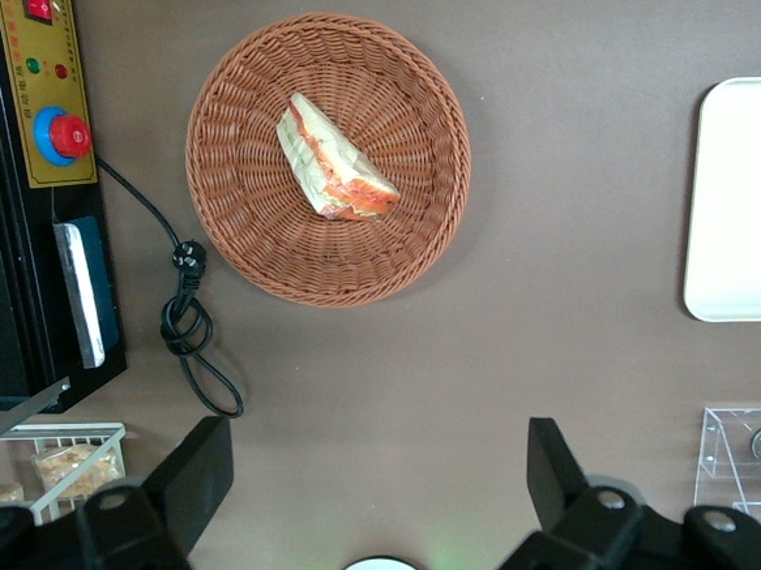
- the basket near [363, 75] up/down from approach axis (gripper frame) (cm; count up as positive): 19
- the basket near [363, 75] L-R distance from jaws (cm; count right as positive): -5
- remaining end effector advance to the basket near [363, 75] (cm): 40
